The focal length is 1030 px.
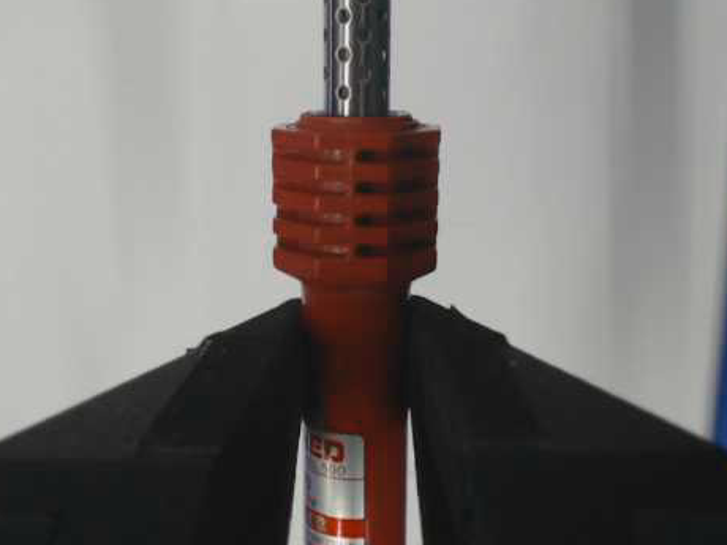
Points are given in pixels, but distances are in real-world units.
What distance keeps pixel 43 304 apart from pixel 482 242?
0.117m

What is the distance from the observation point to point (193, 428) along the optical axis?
0.304 feet

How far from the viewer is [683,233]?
0.277m

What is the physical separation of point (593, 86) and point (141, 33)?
0.371 ft

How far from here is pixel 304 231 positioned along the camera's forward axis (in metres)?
0.148

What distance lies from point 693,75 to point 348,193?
152mm

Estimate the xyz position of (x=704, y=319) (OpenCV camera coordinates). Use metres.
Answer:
(0.094, 0.013, 0.285)

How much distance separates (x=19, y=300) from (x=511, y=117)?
0.448 feet

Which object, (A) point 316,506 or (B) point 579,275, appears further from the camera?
(B) point 579,275

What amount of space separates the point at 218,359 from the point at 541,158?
0.552 feet

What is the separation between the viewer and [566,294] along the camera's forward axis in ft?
0.919

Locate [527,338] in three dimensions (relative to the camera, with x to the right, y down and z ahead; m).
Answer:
(0.045, 0.018, 0.283)

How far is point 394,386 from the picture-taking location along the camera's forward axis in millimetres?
152

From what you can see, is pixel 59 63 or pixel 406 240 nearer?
pixel 406 240

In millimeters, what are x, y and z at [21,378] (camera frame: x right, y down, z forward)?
(-93, 29, 278)

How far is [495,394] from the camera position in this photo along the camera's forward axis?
10.3 cm

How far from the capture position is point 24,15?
0.805 feet

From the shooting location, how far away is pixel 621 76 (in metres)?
0.261

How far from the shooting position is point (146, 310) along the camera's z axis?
27.3 cm

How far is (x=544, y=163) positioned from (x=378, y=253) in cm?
13.1

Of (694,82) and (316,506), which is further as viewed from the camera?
(694,82)
